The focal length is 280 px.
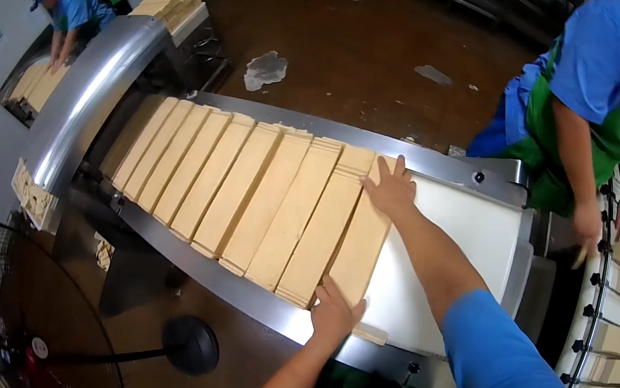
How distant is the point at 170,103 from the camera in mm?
868

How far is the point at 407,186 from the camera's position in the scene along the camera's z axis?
54.4 centimetres

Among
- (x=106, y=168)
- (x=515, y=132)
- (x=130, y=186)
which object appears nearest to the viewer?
(x=515, y=132)

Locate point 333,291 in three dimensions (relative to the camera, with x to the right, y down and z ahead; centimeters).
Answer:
(4.5, 19.5, 52.7)

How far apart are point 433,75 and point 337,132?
1.778 meters

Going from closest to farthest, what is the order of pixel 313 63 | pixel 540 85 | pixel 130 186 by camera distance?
pixel 540 85 < pixel 130 186 < pixel 313 63

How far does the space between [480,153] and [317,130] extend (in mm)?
547

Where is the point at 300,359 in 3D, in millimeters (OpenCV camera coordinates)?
(-20, 287, 414)

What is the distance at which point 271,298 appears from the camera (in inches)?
23.10

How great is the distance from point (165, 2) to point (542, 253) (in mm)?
2847

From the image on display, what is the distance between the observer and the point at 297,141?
68.8 cm

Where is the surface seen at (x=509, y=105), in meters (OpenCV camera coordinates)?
(0.581, -0.253, 0.615)

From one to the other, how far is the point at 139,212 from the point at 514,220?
1.046m

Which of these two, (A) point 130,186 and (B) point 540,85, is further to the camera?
(A) point 130,186

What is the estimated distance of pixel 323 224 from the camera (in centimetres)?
59.4

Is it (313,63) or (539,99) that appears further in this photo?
(313,63)

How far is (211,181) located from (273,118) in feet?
0.863

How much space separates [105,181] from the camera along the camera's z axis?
2.753 ft

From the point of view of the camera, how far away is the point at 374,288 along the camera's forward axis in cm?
58.0

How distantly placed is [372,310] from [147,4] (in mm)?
1956

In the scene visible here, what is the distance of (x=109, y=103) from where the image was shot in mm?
679

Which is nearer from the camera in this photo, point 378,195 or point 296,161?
point 378,195

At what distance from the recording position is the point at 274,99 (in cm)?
197.5
